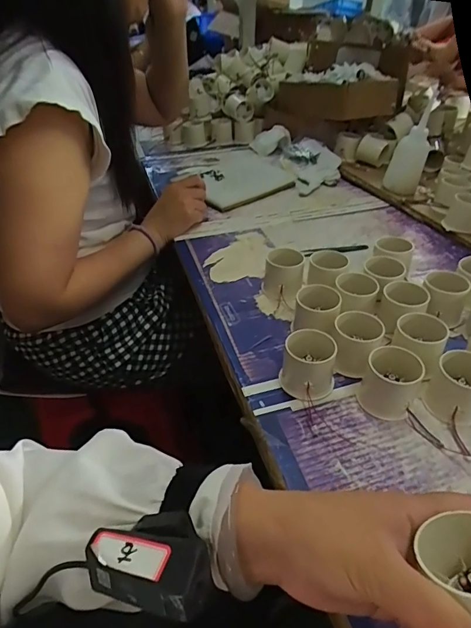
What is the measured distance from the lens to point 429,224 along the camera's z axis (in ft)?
2.350

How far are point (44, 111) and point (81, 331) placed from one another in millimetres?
332

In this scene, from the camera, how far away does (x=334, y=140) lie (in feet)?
3.082

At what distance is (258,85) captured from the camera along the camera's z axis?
1.002m

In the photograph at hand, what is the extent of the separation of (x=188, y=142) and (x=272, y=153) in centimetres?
21.3

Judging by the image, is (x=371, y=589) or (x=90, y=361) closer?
(x=371, y=589)

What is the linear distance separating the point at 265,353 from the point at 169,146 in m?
0.752

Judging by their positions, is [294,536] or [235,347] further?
[235,347]

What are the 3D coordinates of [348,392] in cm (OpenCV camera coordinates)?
(11.7, 8.1, 43.7)

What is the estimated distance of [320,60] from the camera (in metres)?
0.983

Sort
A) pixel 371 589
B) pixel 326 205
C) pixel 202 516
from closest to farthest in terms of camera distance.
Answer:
1. pixel 371 589
2. pixel 202 516
3. pixel 326 205

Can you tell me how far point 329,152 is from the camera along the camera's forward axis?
908 mm

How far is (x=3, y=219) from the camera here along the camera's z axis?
0.502m

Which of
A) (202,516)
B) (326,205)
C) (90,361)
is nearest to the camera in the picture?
(202,516)

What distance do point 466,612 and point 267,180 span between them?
31.12 inches

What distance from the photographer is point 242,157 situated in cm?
95.6

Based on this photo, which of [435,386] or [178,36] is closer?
[435,386]

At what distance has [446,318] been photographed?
50.3 cm

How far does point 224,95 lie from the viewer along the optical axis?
1020 millimetres

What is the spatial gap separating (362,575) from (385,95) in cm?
92.0

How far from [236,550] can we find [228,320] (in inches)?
12.29

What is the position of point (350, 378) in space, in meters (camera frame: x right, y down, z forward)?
(0.123, 0.068, 0.450)

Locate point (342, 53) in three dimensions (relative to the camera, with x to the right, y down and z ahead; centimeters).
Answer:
(25.9, -63.2, 102.2)
